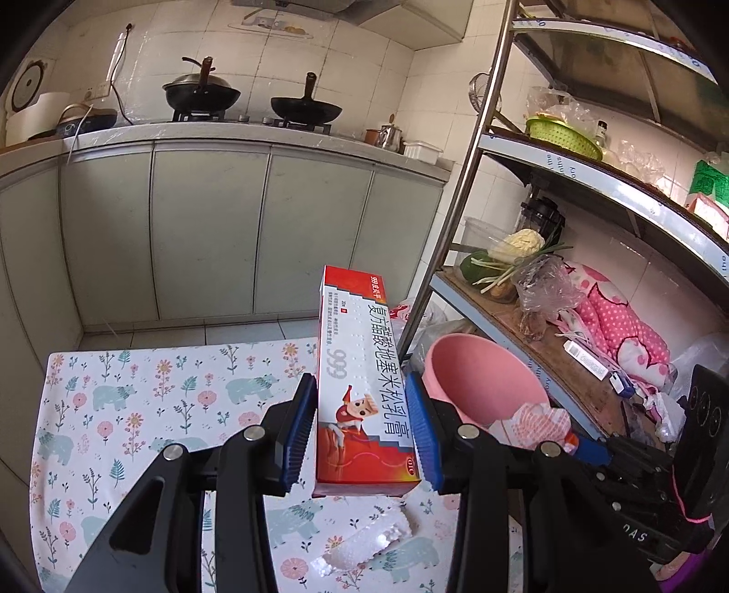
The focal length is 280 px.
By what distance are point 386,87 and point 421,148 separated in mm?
703

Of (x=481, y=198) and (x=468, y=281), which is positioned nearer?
(x=468, y=281)

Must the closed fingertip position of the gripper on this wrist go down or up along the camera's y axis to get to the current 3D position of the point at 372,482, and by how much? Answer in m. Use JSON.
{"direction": "down", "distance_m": 0.027}

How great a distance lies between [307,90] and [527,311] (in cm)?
96.2

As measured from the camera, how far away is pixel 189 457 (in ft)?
0.210

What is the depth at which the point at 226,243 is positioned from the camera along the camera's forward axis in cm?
87.8

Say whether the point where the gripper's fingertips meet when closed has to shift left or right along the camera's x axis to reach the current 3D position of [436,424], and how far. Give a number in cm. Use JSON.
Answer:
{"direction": "right", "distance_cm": 2.4}

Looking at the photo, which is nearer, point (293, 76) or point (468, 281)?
point (468, 281)

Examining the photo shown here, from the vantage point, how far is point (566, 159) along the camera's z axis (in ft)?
1.244

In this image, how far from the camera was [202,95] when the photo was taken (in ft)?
2.119

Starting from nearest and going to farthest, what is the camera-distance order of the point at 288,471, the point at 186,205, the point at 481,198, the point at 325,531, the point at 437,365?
1. the point at 288,471
2. the point at 325,531
3. the point at 437,365
4. the point at 186,205
5. the point at 481,198

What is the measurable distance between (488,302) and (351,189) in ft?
2.158

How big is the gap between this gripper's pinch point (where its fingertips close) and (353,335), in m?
0.024

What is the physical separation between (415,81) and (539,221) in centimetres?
121.4

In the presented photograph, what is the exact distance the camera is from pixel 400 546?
0.192 m

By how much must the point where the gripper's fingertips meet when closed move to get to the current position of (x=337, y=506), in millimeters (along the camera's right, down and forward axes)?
(-23, 152, 90)

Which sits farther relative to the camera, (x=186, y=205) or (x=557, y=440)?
(x=186, y=205)

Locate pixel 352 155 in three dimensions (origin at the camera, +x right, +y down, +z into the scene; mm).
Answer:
(-35, -558, 906)

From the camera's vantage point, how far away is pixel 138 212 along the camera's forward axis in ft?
2.129

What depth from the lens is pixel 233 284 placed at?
979mm

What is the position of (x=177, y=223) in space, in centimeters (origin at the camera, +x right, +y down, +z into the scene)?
(-60.9, -28.6, 74.5)

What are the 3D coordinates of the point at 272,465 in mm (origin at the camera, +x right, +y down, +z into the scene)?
(-26, 45, 69)

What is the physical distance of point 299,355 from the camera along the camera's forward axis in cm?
37.4

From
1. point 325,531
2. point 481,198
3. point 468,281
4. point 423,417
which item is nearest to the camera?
point 423,417

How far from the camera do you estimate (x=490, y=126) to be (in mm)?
513

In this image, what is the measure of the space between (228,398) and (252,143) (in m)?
0.791

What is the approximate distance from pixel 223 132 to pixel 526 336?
0.983 meters
